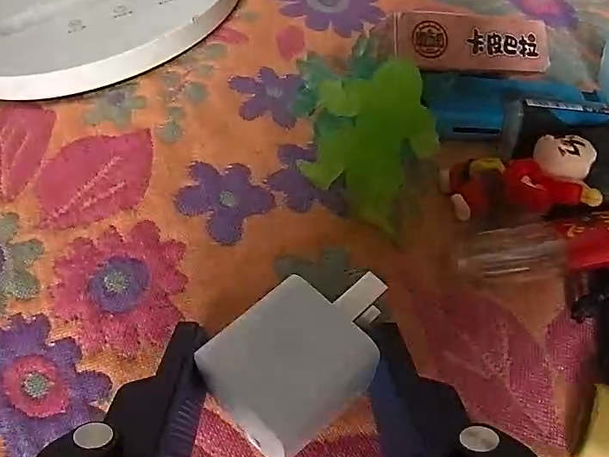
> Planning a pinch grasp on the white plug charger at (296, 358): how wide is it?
Something like 2.8 centimeters.
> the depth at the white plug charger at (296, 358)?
About 10.2 centimeters.
